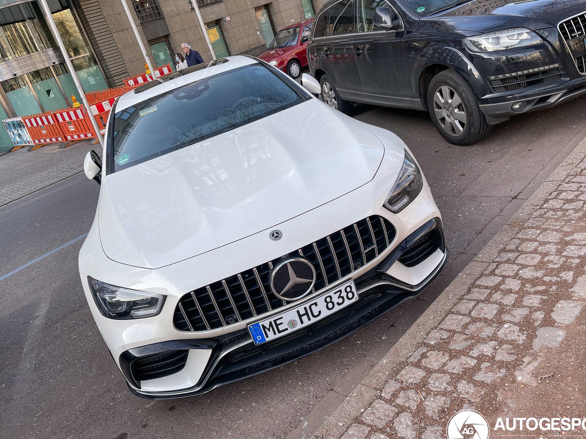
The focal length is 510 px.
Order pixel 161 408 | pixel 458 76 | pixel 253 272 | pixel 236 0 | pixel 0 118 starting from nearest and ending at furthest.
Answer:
pixel 253 272 < pixel 161 408 < pixel 458 76 < pixel 0 118 < pixel 236 0

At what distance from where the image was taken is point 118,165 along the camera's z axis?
373 centimetres

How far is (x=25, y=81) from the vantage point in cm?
1900

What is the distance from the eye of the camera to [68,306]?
4.69 metres

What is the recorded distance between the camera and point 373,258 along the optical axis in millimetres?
2727

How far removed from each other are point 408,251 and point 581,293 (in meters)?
0.94

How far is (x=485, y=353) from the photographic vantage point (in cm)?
259

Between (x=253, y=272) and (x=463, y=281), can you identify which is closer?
(x=253, y=272)

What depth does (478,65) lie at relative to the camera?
4.68m

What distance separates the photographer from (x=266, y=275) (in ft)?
8.39

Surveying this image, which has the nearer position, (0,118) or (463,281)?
(463,281)

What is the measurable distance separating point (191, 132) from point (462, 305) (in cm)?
222

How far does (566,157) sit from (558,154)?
179 mm

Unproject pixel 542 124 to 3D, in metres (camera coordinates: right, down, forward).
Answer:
(2.60, -0.99, 5.38)

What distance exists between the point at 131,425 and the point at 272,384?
85 centimetres

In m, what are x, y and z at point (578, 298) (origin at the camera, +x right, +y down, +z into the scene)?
(1.52, 0.42, 2.75)

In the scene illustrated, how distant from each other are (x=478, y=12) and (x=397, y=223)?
10.2 ft

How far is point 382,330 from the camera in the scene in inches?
124

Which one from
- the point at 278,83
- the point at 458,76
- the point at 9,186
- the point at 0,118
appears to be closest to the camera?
the point at 278,83

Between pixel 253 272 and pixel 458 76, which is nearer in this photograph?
pixel 253 272

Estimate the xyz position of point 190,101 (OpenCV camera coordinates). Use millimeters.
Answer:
(-826, -945, 4119)

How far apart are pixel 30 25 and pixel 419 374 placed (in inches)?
812

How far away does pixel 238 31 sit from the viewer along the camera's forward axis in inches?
1044
